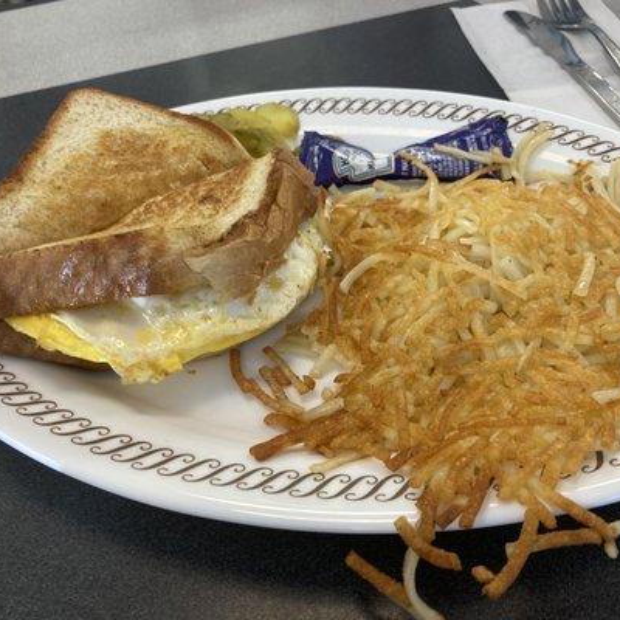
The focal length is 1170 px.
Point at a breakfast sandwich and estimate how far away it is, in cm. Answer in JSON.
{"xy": [132, 244], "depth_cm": 37.9}
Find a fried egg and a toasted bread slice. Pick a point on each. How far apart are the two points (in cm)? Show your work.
Fried egg: pixel (177, 321), depth ~ 38.2 cm
Toasted bread slice: pixel (155, 247), depth ~ 37.7 cm
Difference across the image ~ 2.5 cm
Depth difference = 38.2 - 37.7 = 0.5 cm
Total distance = sqrt(difference across the image**2 + depth difference**2) = sqrt(2.5**2 + 0.5**2) = 2.5 cm
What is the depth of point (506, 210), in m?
0.419
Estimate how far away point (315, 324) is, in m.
0.410
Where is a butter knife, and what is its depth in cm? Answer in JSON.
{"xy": [591, 79], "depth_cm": 55.8}
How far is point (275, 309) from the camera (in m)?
0.396
